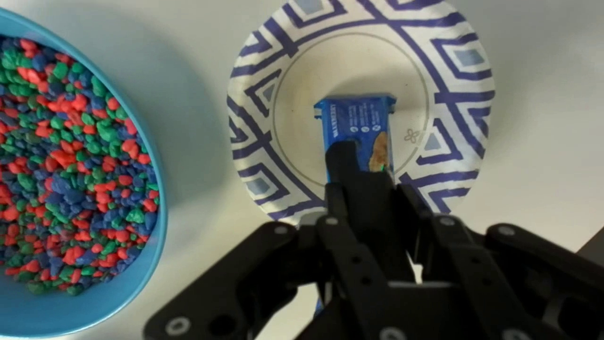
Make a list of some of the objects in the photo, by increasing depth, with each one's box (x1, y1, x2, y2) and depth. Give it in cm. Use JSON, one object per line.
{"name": "colorful gravel", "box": [0, 36, 160, 295], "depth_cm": 19.6}
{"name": "patterned paper plate", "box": [227, 0, 495, 223], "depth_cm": 19.8}
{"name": "blue bowl", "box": [0, 8, 167, 338], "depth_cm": 20.3}

